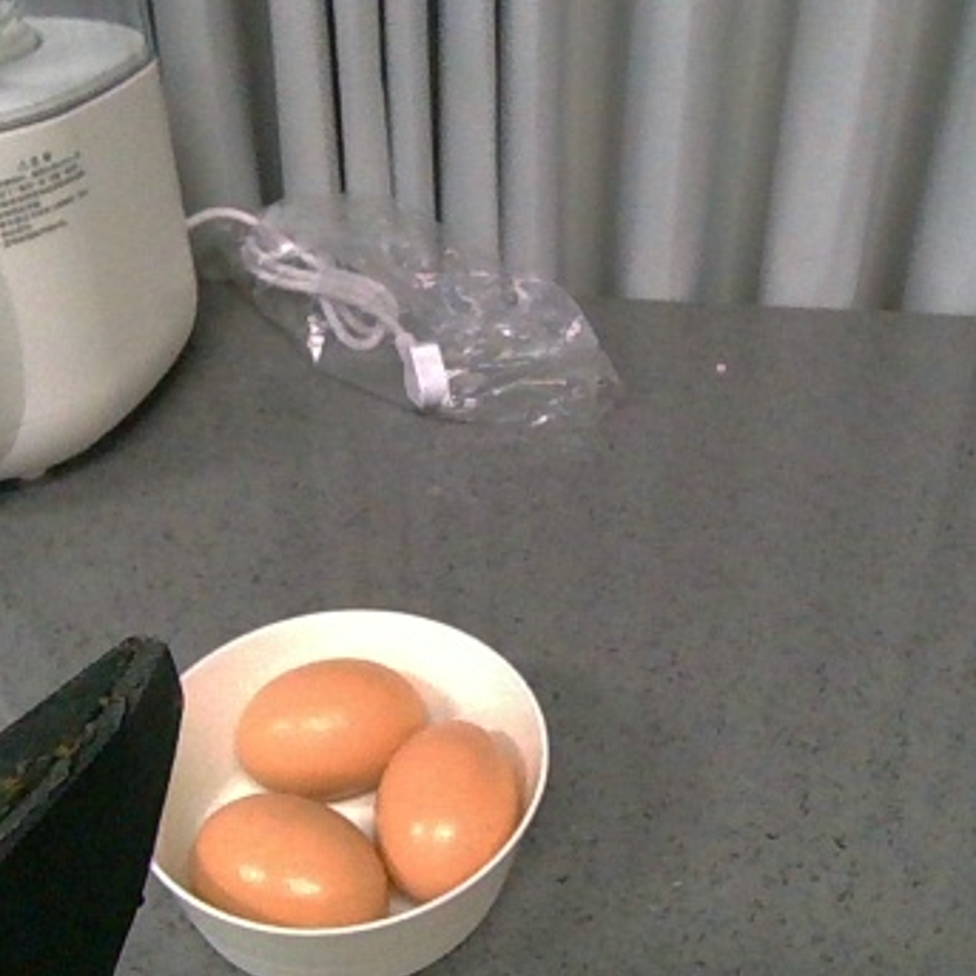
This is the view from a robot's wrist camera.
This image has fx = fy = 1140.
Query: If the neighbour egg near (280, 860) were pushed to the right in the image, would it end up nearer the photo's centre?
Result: yes
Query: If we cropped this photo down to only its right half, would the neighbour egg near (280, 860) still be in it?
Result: no
